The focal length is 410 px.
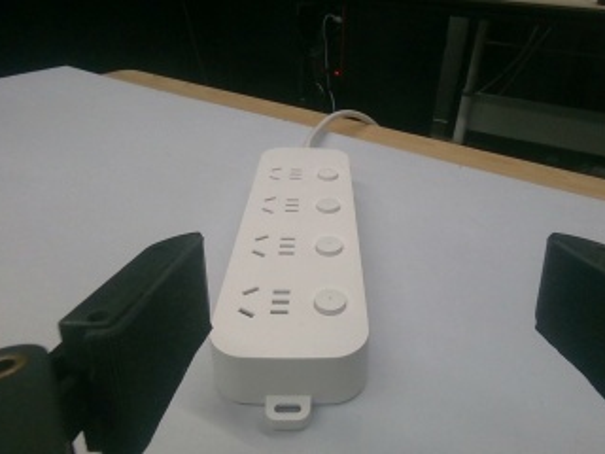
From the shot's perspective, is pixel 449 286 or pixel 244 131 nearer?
pixel 449 286

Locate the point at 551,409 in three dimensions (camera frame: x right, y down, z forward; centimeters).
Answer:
(11.2, 8.2, 17.7)

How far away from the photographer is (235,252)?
8.37 inches

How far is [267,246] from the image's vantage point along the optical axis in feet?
0.71

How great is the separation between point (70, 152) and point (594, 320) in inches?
16.46

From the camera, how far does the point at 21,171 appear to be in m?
0.35

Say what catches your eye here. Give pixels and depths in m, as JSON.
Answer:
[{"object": "strip", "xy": [295, 256], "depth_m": 0.210}]

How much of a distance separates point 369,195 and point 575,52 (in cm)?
186.3

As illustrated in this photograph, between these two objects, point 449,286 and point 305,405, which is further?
point 449,286

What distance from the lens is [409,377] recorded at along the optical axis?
0.19 m

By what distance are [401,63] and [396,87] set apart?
115 mm

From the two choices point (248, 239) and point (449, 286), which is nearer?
point (248, 239)

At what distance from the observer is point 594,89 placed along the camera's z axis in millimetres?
1685

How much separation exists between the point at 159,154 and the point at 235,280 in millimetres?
233

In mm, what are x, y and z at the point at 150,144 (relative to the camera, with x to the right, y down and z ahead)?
(-146, -79, 403)

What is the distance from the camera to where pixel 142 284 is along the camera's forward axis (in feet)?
0.24

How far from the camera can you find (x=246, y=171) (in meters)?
0.36

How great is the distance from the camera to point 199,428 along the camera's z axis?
0.559 feet
